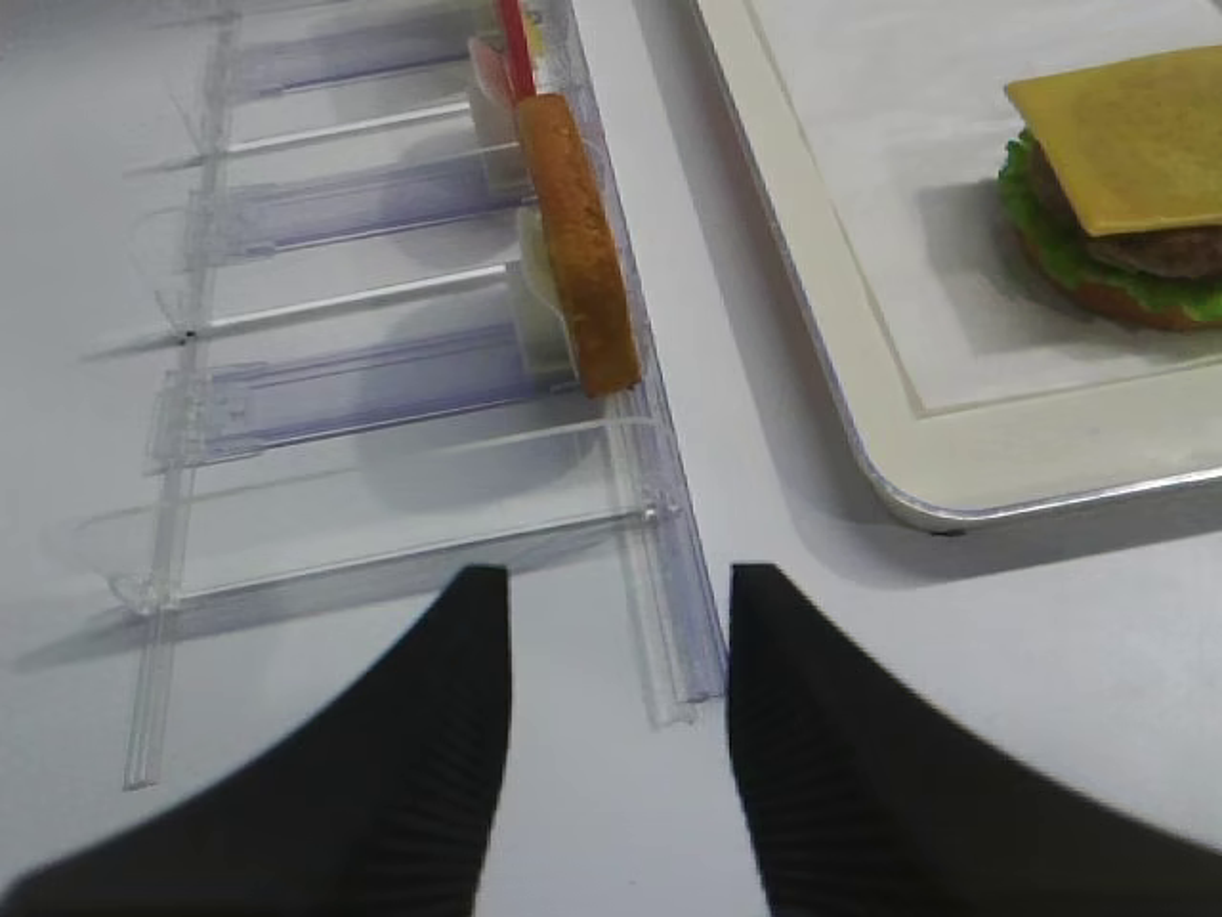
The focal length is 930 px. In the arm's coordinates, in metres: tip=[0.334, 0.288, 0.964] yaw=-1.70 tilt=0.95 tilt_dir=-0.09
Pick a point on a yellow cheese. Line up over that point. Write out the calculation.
Yellow cheese: at (1131, 128)
Going straight down, the gripper lands at: (647, 843)
Gap right in the image ≈ 0.173 m
Gap up in the image ≈ 0.216 m
Image right, in the arm's axes = (cos(yaw), sin(yaw)) = (cos(-1.70), sin(-1.70)) = (-0.129, -0.992)
Image up, in the arm's axes = (-sin(yaw), cos(yaw)) = (0.992, -0.129)
Move = gap right * image right + gap up * image up = 0.173 * (-0.129, -0.992) + 0.216 * (0.992, -0.129) = (0.192, -0.199) m
New position = tip + move = (0.334, 0.288) + (0.192, -0.199) = (0.526, 0.089) m
Length of the move = sqrt(0.192^2 + (-0.199)^2) = 0.277 m
Lined up before the move (within 0.02 m)? 0.277 >= 0.02, so no
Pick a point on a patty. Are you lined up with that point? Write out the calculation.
Patty: at (1169, 253)
Going straight down, the gripper lands at: (647, 843)
Gap right in the image ≈ 0.174 m
Gap up in the image ≈ 0.168 m
Image right, in the arm's axes = (cos(yaw), sin(yaw)) = (cos(-1.70), sin(-1.70)) = (-0.129, -0.992)
Image up, in the arm's axes = (-sin(yaw), cos(yaw)) = (0.992, -0.129)
Move = gap right * image right + gap up * image up = 0.174 * (-0.129, -0.992) + 0.168 * (0.992, -0.129) = (0.144, -0.194) m
New position = tip + move = (0.334, 0.288) + (0.144, -0.194) = (0.478, 0.094) m
Length of the move = sqrt(0.144^2 + (-0.194)^2) = 0.242 m
Lined up (within 0.02 m)? 0.242 >= 0.02, so no
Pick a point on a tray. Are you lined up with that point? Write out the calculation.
Tray: at (995, 459)
Going straight down, the gripper lands at: (647, 843)
Gap right in the image ≈ 0.118 m
Gap up in the image ≈ 0.114 m
Image right, in the arm's axes = (cos(yaw), sin(yaw)) = (cos(-1.70), sin(-1.70)) = (-0.129, -0.992)
Image up, in the arm's axes = (-sin(yaw), cos(yaw)) = (0.992, -0.129)
Move = gap right * image right + gap up * image up = 0.118 * (-0.129, -0.992) + 0.114 * (0.992, -0.129) = (0.098, -0.132) m
New position = tip + move = (0.334, 0.288) + (0.098, -0.132) = (0.432, 0.156) m
Length of the move = sqrt(0.098^2 + (-0.132)^2) = 0.164 m
Lined up (within 0.02 m)? 0.164 >= 0.02, so no
